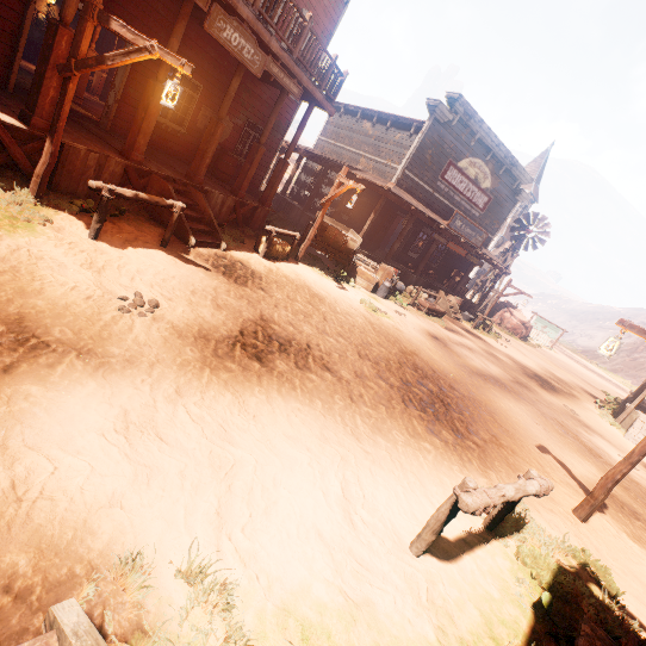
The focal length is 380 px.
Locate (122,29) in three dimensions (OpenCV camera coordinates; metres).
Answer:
(-2.91, -4.26, 5.27)

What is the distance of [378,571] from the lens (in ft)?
10.9

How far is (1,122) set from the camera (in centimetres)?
561

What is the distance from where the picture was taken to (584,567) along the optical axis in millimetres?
5096

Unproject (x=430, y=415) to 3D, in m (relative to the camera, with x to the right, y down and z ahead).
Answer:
(1.92, 1.64, 6.98)

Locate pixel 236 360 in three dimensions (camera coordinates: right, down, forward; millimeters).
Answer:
(-1162, 494, 5086)

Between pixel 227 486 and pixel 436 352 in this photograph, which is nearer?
pixel 227 486

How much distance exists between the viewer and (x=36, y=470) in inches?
98.7

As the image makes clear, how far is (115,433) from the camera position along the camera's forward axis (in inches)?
120

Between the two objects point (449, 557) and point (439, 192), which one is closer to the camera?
point (449, 557)

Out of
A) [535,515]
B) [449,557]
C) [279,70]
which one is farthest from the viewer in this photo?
[279,70]

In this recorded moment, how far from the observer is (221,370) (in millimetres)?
4690

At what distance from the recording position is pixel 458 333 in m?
17.1

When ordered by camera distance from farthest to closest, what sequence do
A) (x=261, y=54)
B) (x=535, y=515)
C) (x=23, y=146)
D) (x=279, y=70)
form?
(x=279, y=70) > (x=261, y=54) > (x=23, y=146) > (x=535, y=515)

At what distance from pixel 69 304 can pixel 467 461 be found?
5.94 meters

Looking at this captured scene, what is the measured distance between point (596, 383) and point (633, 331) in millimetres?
29355

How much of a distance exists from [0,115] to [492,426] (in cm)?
1060

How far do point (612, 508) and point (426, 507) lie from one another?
561 centimetres

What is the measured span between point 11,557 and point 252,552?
4.80 ft

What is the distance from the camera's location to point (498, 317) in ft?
102

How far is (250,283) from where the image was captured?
8.22 metres

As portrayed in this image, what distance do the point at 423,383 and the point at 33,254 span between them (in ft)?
23.9
